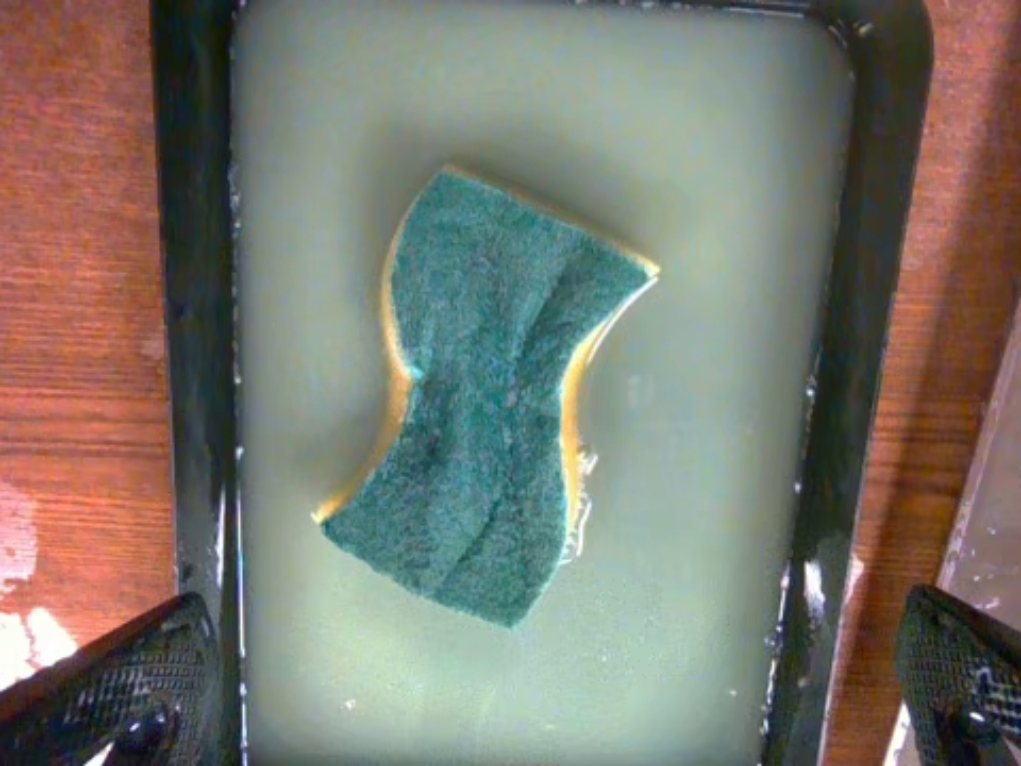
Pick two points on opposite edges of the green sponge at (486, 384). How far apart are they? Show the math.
Actual span ≈ 11.6 cm
Opposite edges: (422, 597), (541, 208)
Apparent span = √((541 − 422)² + (597 − 208)²) = 407 px
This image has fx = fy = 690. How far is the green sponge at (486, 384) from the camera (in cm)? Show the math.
Depth = focal length × actual span ÷ apparent span = 690 × 11.6 ÷ 407 = 19.7 cm
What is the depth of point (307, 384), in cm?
21.5
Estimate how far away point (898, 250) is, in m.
0.18
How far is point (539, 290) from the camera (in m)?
0.19
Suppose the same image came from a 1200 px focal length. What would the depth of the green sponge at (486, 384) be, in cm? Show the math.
Depth = focal length × actual span ÷ apparent span = 1200 × 11.6 ÷ 407 = 34.2 cm
